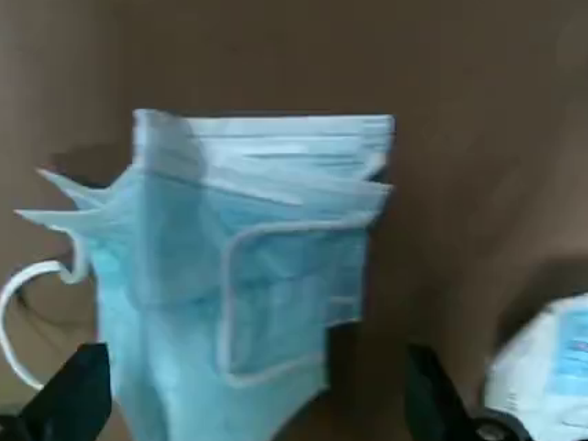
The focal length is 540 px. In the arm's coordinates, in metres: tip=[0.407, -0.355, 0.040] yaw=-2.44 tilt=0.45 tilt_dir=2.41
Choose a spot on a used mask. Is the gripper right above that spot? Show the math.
Used mask: at (238, 258)
Going straight down, the gripper lands at: (259, 284)
Error right in the image ≈ -0.007 m
Error up in the image ≈ 0.010 m
Image right, in the arm's axes = (cos(yaw), sin(yaw)) = (cos(-2.44), sin(-2.44)) = (-0.764, -0.645)
Image up, in the arm's axes = (-sin(yaw), cos(yaw)) = (0.645, -0.764)
Move = error right × image right + error up × image up = -0.007 × (-0.764, -0.645) + 0.010 × (0.645, -0.764) = (0.012, -0.003) m
New position = tip + move = (0.407, -0.355) + (0.012, -0.003) = (0.419, -0.358) m
Distance to move = √(0.012² + (-0.003)²) = 0.012 m
Lined up (within 0.02 m)? 0.012 < 0.02, so yes
